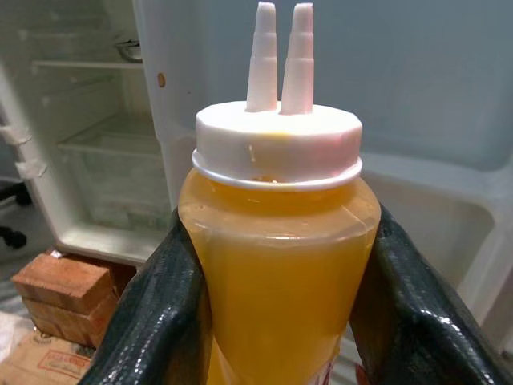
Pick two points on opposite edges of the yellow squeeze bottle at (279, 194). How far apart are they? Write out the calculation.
Actual size ≈ 4.3 cm
Opposite edges: (180, 194), (373, 194)
Apparent size = 373 − 180 = 193 px
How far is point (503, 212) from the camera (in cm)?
22.0
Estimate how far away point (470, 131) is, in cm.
24.9
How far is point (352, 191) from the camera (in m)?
0.067
